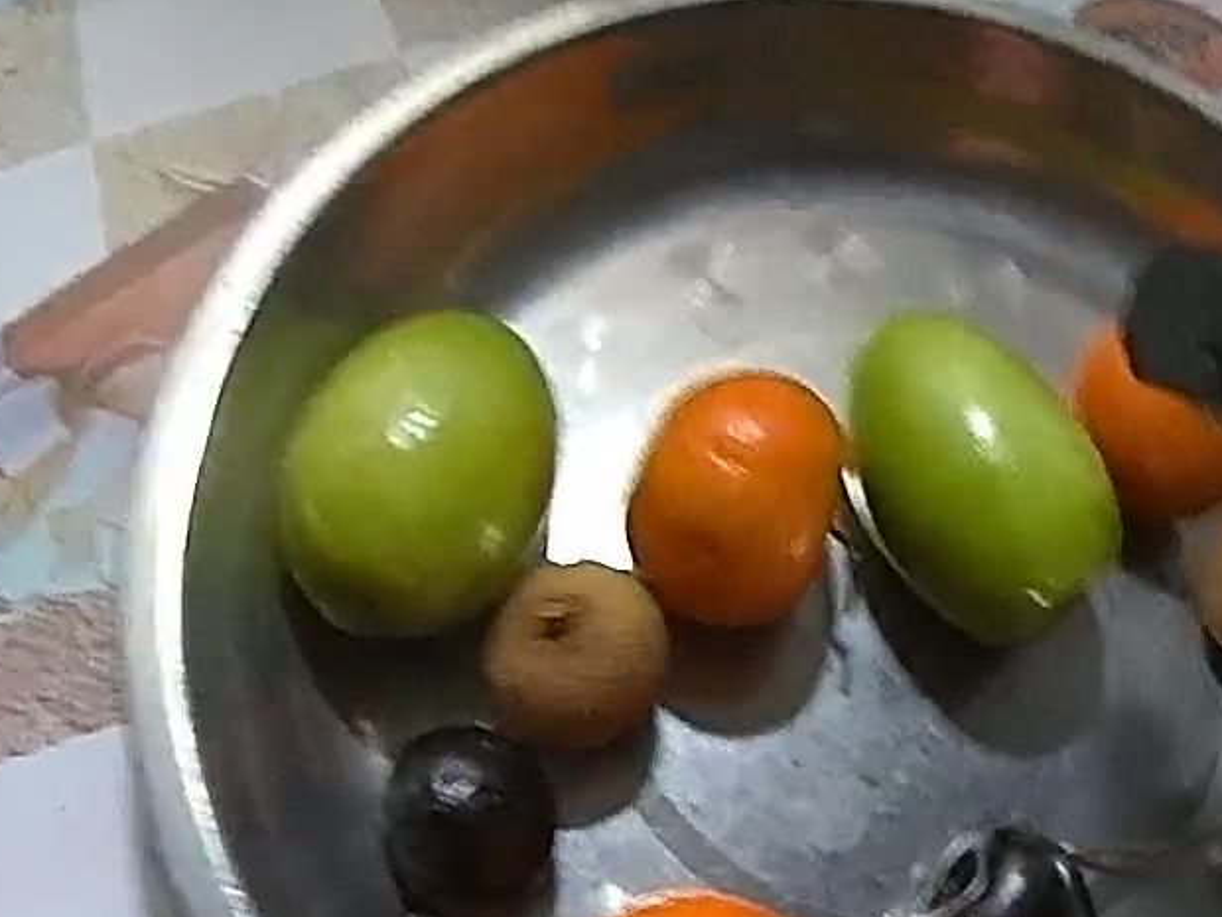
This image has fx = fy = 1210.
[request] Pushed sideways the short way to the frame's border, which border does the green fruit seen at (418, 470) hit, right or left?
[reply] Left
[request] If the camera pans left, does the green fruit seen at (418, 470) leave the frame earlier or later than whatever is at the centre right now?
[reply] Later
